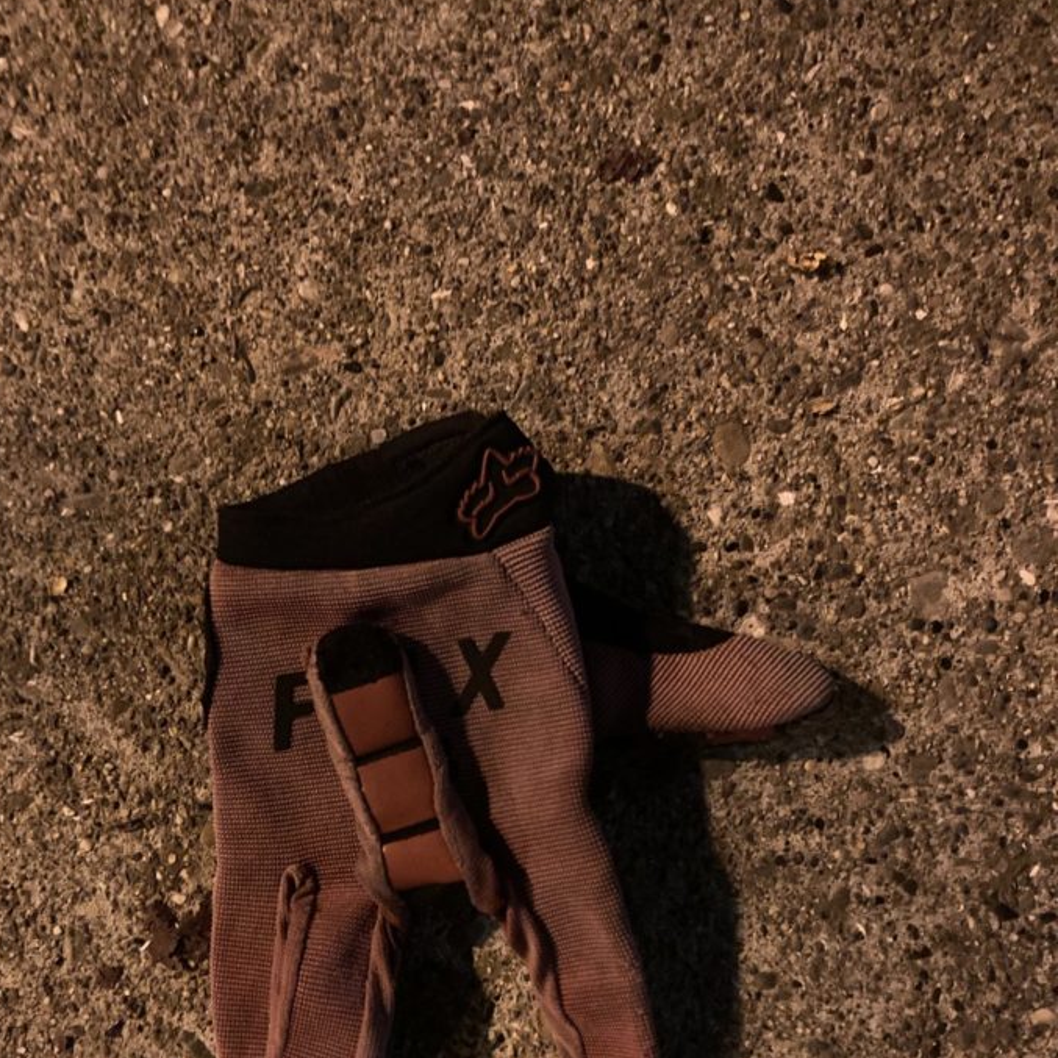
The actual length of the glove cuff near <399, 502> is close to 83mm.
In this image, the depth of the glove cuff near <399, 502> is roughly 318mm.
